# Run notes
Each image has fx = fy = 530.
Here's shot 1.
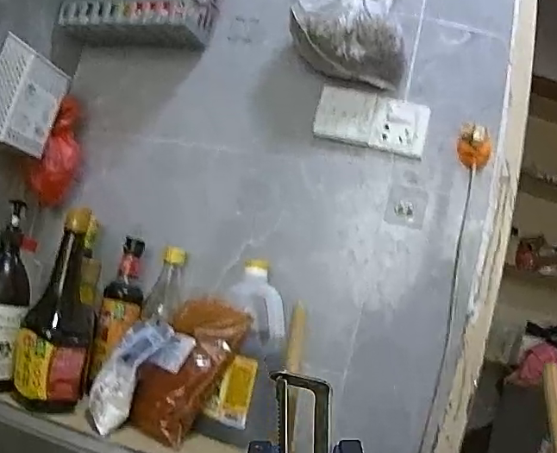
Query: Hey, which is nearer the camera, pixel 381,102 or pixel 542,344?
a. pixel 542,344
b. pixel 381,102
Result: b
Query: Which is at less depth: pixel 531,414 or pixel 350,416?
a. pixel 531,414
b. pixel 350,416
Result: b
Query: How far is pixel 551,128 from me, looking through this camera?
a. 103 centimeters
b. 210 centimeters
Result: b
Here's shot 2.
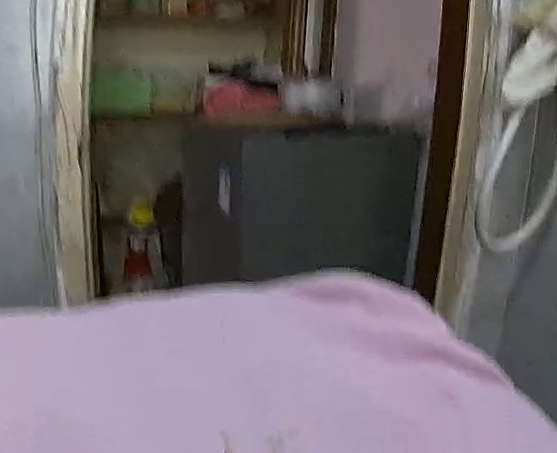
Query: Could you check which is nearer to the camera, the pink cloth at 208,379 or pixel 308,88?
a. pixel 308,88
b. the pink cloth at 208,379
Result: b
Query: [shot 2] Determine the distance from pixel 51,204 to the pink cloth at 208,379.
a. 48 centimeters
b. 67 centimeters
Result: a
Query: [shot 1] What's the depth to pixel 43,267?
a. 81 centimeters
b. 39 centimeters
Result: a
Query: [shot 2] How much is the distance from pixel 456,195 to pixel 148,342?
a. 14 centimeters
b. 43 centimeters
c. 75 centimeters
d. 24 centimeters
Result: c
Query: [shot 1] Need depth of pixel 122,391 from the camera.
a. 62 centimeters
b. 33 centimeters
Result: a
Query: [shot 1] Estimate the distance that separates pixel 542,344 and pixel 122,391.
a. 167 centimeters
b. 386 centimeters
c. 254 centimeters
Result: a
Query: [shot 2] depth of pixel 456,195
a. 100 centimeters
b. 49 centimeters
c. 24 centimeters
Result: a
